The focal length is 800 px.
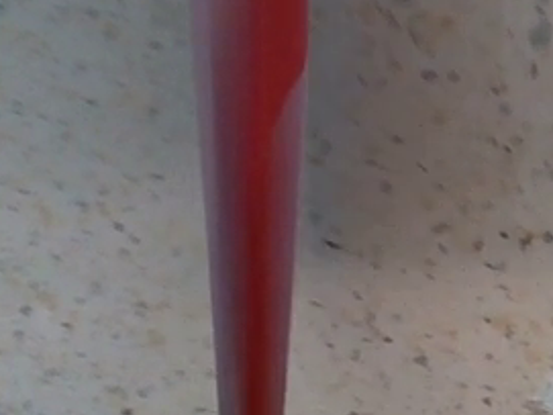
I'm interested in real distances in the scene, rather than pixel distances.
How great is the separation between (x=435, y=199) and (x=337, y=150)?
0.023 m

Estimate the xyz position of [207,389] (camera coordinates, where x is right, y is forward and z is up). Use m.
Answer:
(-0.016, 0.184, -0.042)

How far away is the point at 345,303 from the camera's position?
171mm

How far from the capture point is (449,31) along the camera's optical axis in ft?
0.527

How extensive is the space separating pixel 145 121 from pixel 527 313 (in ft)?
0.312

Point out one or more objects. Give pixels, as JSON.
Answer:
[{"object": "paper plane", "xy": [254, 144]}]

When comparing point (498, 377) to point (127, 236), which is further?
point (127, 236)

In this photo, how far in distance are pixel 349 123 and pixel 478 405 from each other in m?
0.063

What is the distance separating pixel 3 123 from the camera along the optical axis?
0.667 feet

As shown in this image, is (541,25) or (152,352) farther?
(152,352)

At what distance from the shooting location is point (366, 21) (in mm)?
167

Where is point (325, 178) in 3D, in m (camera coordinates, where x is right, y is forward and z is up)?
(0.010, 0.171, 0.006)

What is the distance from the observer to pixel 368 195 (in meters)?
0.168

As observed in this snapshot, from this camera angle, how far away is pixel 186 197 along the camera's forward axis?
0.184m

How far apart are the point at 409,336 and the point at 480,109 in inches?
1.90

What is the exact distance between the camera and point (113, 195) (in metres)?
0.192

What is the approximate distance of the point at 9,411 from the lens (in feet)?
0.679
